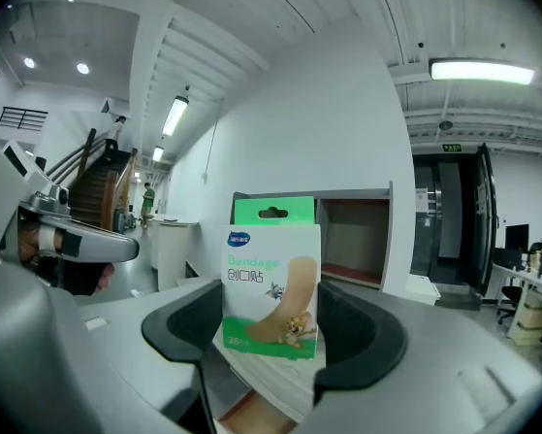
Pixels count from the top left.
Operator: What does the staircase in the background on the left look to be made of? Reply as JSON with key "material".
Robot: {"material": "wood"}
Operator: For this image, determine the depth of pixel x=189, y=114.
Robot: 2.15 metres
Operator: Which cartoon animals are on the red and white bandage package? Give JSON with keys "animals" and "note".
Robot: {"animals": ["cat", "mouse"], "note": "the package is green and white, not red and white"}
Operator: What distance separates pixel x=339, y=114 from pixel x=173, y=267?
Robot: 1.72 metres
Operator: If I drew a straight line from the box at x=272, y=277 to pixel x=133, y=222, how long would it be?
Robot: 5.22 metres
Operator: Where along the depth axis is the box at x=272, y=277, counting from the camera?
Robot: 0.09 metres
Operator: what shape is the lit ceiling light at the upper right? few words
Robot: long, thin rectangle
